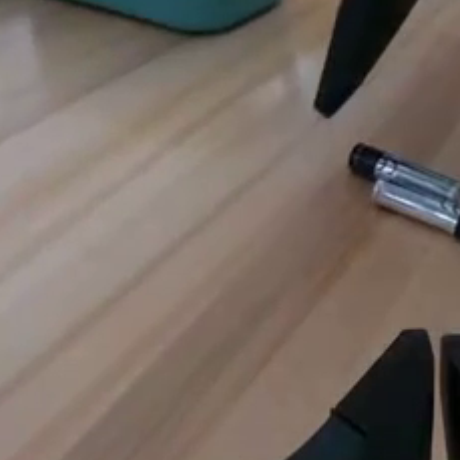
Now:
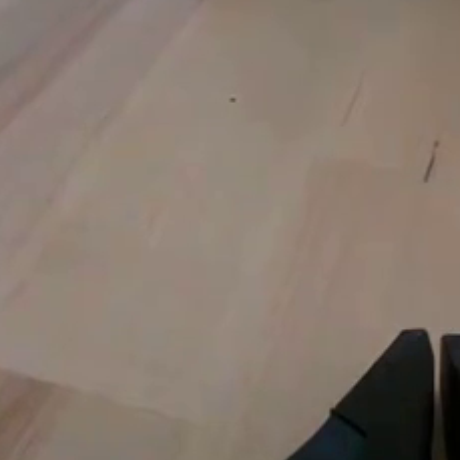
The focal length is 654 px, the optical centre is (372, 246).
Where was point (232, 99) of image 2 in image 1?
hidden
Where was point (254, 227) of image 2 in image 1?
out of view
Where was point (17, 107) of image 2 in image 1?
[281, 338]
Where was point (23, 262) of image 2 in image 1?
out of view
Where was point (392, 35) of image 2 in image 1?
out of view
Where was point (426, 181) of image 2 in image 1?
out of view
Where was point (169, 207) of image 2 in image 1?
hidden
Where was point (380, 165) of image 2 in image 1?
out of view
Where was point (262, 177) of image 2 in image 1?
out of view
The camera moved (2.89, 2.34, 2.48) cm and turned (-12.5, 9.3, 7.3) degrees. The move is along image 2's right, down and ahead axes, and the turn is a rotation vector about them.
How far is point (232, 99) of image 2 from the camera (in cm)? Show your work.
In image 1: hidden, so can't triangulate
Depth by eye ≈ 15.7 cm
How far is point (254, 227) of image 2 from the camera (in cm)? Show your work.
In image 1: out of view, so can't triangulate
Depth by eye ≈ 13.2 cm
